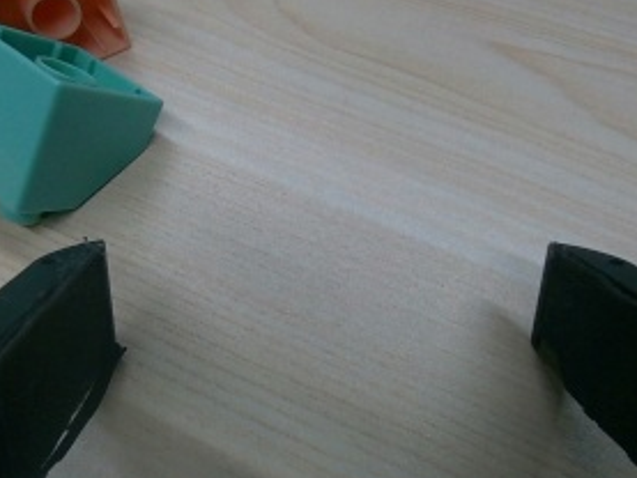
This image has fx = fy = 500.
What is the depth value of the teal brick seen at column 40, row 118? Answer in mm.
The depth is 90 millimetres.

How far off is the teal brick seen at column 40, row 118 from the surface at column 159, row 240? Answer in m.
~0.035 metres

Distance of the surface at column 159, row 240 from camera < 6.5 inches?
yes

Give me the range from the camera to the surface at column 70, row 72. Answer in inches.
About 4.1 inches.

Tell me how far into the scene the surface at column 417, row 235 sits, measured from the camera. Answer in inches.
The camera is 4.5 inches from the surface at column 417, row 235.

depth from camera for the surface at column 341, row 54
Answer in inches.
It's about 5.5 inches away.

